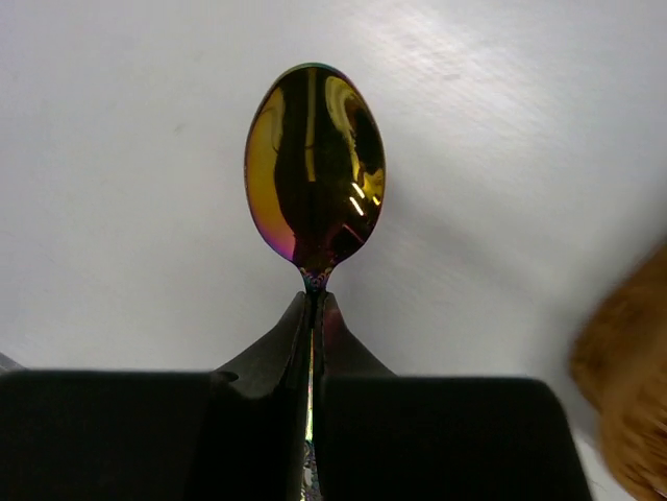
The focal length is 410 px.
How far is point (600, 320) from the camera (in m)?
0.20
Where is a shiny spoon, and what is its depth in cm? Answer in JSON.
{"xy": [316, 167], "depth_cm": 12.1}
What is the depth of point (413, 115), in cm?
18.8
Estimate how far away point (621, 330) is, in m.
0.18
